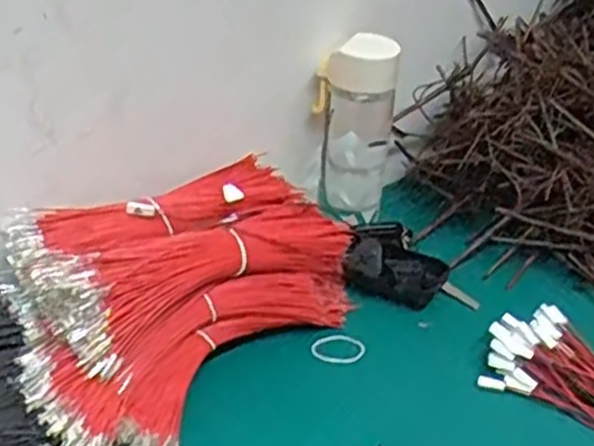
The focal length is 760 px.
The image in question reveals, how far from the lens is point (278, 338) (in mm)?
594

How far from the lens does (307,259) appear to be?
0.577 meters

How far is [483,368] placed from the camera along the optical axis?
1.902 feet

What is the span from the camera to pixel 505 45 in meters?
0.755

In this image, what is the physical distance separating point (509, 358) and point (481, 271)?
4.83 inches

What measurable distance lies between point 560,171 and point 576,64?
0.438ft

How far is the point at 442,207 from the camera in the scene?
2.497ft

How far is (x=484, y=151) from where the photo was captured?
0.687 meters

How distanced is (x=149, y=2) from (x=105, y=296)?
20.09 inches

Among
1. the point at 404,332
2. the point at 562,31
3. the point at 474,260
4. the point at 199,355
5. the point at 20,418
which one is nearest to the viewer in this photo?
the point at 20,418

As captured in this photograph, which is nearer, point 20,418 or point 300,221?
point 20,418

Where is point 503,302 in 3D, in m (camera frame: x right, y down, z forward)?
(0.176, 0.068, 0.647)

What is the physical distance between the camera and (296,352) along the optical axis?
1.954 ft

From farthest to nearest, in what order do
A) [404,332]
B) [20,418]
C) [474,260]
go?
[474,260]
[404,332]
[20,418]

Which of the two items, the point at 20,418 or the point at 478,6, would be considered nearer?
the point at 20,418

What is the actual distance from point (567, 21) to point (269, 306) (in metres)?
0.432

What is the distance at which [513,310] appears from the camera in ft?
2.078

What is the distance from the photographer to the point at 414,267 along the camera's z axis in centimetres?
66.4

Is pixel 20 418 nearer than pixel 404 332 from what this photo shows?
Yes

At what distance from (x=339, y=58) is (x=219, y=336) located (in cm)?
25.2

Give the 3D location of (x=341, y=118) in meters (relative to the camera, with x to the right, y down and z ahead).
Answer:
(0.042, -0.100, 0.731)

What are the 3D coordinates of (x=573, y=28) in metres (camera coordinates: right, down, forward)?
(0.275, -0.193, 0.750)

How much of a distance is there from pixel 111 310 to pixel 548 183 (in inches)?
15.33
